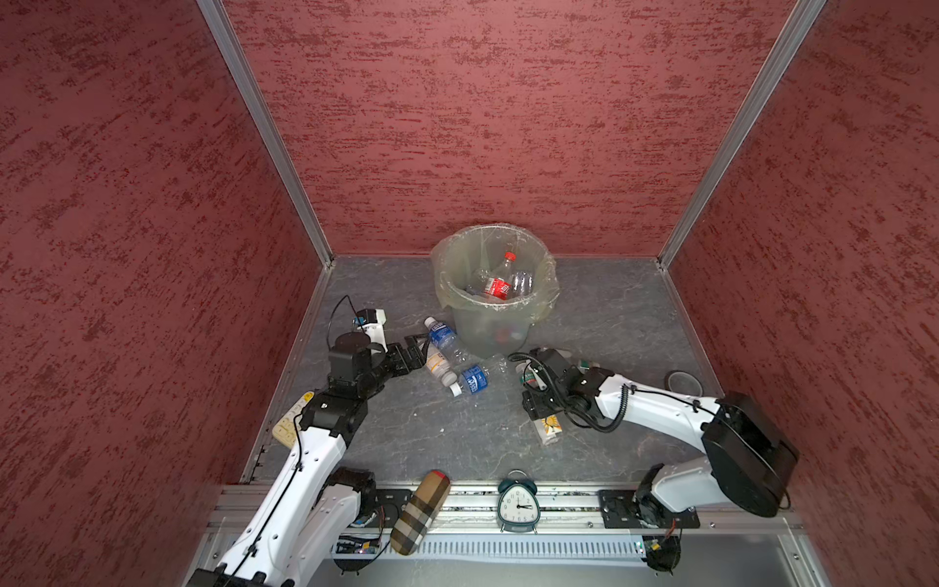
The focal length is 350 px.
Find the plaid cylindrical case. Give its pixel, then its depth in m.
(414, 520), 0.713 m
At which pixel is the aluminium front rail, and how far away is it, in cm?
(462, 507), 77.2 cm
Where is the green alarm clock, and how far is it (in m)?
(518, 506), 0.728 m
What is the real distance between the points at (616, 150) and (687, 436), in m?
0.746
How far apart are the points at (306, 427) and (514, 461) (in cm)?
49.0
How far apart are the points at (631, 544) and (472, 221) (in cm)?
91.6
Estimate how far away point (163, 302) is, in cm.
63.1
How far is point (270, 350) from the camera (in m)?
0.960
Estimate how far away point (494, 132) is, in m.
0.914
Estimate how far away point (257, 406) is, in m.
0.908
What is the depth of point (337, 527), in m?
0.587
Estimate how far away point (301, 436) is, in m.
0.517
